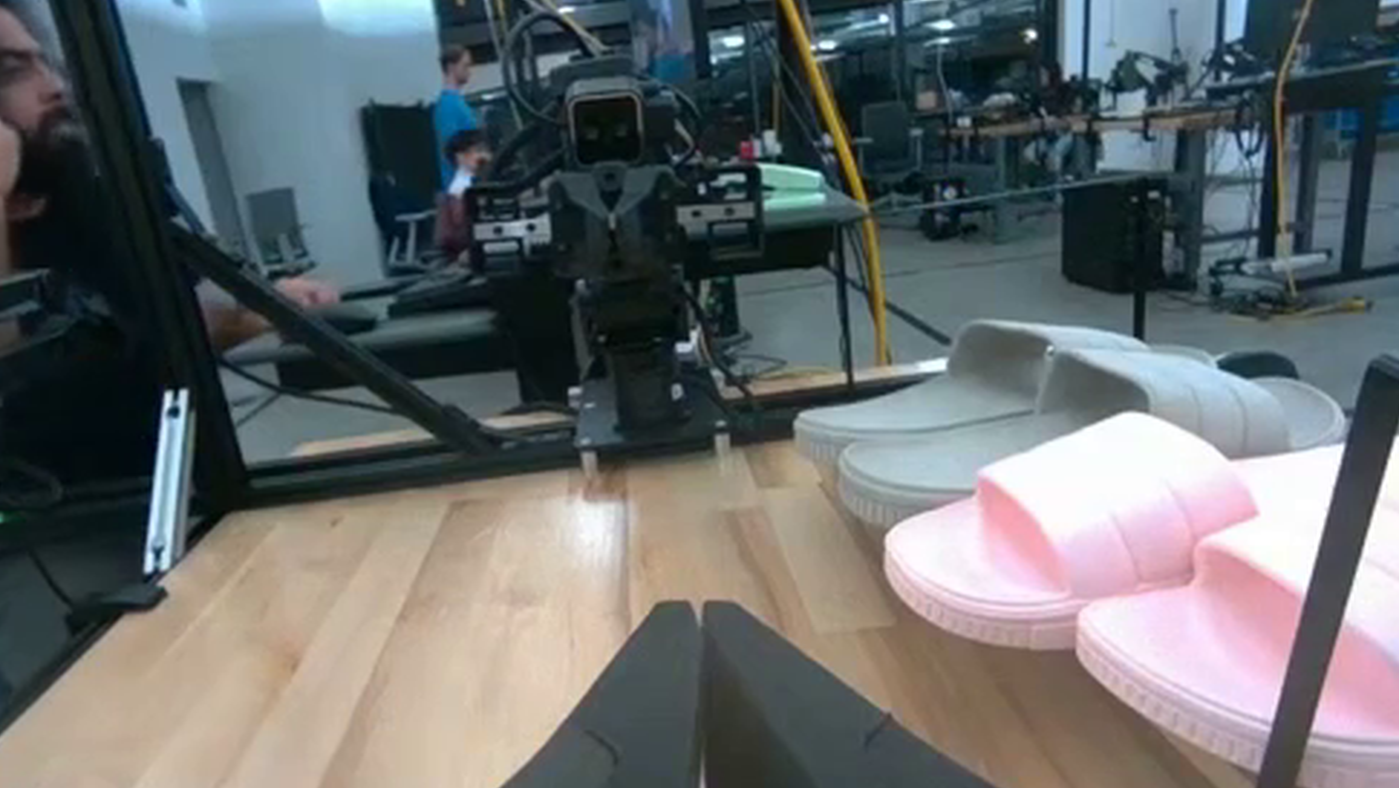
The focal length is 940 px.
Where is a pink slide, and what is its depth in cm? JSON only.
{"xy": [1091, 518], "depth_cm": 33.9}
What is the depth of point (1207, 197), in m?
3.931
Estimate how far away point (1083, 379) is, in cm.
47.7
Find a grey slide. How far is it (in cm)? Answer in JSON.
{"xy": [1270, 417], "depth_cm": 43.5}
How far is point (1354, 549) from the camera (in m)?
0.218
